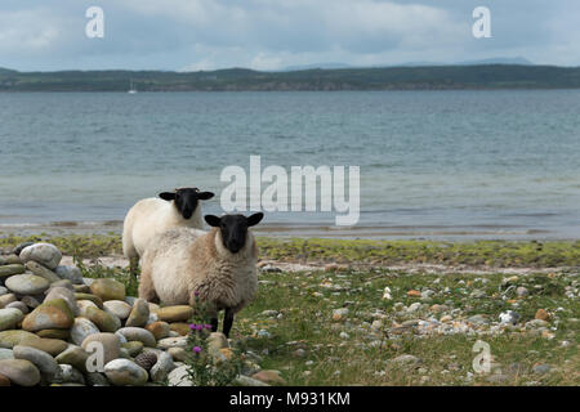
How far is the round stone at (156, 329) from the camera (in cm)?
978.1
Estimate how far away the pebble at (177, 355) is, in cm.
921.9
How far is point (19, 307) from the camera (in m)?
9.578
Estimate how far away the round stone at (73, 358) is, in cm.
828.9
